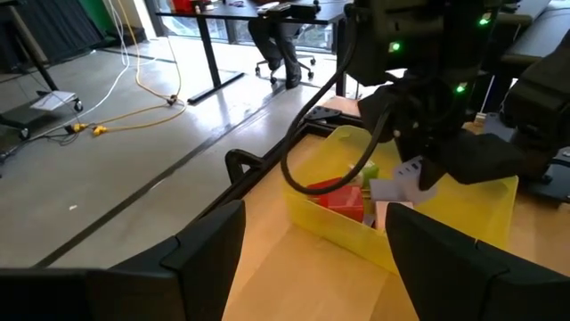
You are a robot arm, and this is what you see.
[INFO] forward end effector travel left to the yellow tray seen at (343, 218): 19.8 centimeters.
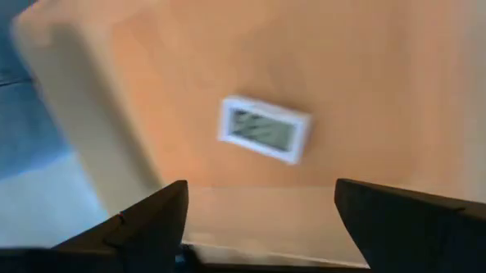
[INFO] forward end effector travel left to the display seen at (264, 129): 9.1 centimeters.
